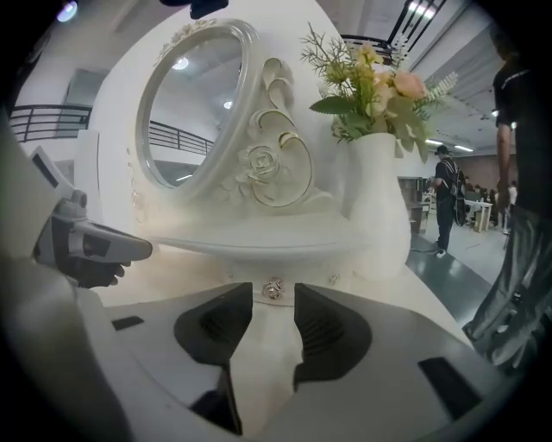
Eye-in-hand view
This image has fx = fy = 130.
<question>I'd like the distance from the camera to the drawer knob @ <272, 287>.
A: 254 mm B: 137 mm</question>
<answer>B</answer>
<question>Let me know the depth of point <215, 201>.
A: 143 mm B: 271 mm</question>
<answer>B</answer>
<question>What's the length of the vector from the drawer knob @ <272, 287> to point <320, 244>?
A: 156 mm B: 74 mm</question>
<answer>B</answer>
<question>Give an estimate of the distance between point <166, 248> and point <215, 201>.
A: 88 mm B: 131 mm C: 286 mm D: 193 mm</question>
<answer>C</answer>
